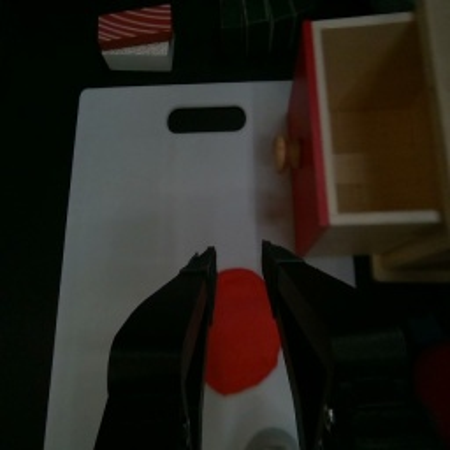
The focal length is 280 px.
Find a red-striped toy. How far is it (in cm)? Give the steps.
Position in the image: (137, 25)
Opposite edges: (99, 37), (173, 37)
Size in pixels = 173 - 99 = 74 px
Physical size ≈ 7.9 cm
Distance = focal length * physical size / size in pixels = 280 * 7.9 / 74 = 29.9 cm
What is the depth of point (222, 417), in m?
0.236
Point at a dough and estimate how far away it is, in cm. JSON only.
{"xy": [245, 347], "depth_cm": 23.9}
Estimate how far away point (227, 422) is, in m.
0.235
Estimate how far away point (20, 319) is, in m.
0.266
